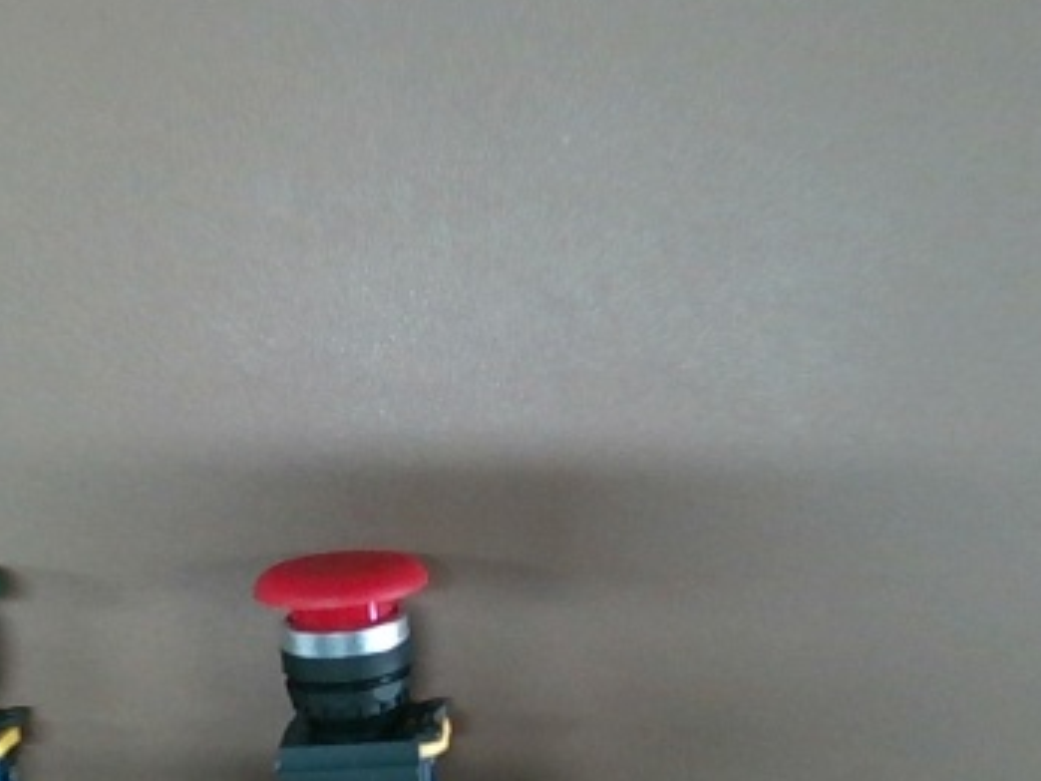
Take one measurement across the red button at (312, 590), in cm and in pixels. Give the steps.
Physical span ~ 3.5 cm
Edge pixels: (255, 590), (417, 590)
Span in pixels = 417 - 255 = 162 px
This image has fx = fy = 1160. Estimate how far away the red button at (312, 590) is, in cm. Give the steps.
Distance = focal length * physical span / span in pixels = 1160 * 3.5 / 162 = 25.1 cm
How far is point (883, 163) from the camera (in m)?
0.25
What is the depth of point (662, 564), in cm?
27.1
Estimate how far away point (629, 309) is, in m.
0.26
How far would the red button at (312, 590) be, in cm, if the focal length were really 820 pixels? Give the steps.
Distance = focal length * physical span / span in pixels = 820 * 3.5 / 162 = 17.7 cm
